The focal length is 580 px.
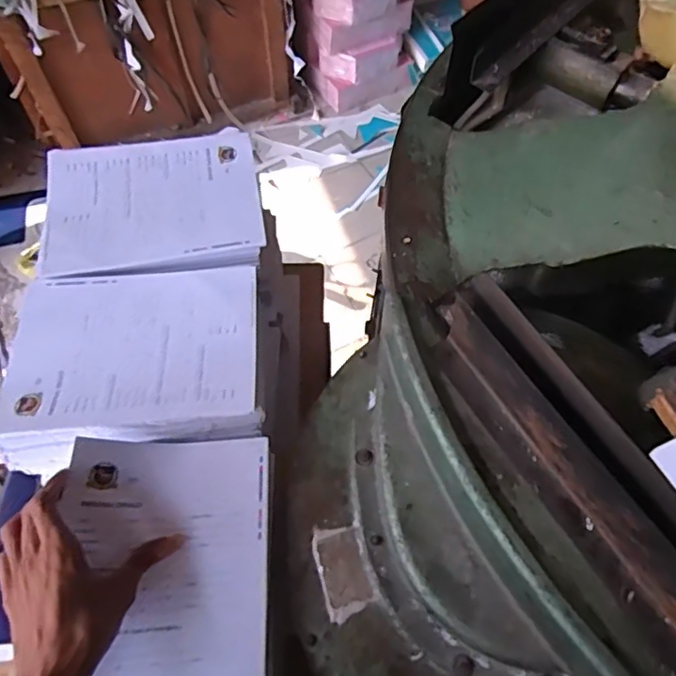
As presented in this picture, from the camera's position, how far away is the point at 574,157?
24.80 inches

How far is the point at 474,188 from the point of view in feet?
2.17

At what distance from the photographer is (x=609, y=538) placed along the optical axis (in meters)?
0.49

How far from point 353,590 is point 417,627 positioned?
64 mm

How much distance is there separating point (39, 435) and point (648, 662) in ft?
1.80

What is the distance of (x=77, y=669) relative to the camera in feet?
1.49

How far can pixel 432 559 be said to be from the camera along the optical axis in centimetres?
54.0

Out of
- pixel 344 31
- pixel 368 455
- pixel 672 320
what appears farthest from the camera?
pixel 344 31

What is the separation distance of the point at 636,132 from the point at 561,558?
0.45m

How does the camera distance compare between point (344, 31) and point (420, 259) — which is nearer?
point (420, 259)

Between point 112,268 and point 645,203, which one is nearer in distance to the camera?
point 645,203

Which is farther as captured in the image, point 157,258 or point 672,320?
point 672,320

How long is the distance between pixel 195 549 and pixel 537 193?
498 millimetres

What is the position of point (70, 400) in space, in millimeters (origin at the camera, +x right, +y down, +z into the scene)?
(-262, 57, 601)

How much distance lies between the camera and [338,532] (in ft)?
1.89

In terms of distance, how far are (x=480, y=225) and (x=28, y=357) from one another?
0.50 m

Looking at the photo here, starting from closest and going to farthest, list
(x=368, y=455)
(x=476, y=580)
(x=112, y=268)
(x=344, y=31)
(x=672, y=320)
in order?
(x=476, y=580) < (x=368, y=455) < (x=112, y=268) < (x=672, y=320) < (x=344, y=31)

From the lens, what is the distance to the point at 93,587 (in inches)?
19.22

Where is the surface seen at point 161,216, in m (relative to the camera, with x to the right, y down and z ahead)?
(-0.216, -0.151, 0.714)

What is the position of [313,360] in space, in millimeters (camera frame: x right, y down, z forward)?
(-36, 31, 911)

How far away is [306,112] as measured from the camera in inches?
83.92

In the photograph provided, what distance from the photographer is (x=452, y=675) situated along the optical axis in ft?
1.70

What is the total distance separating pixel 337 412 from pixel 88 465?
0.785ft
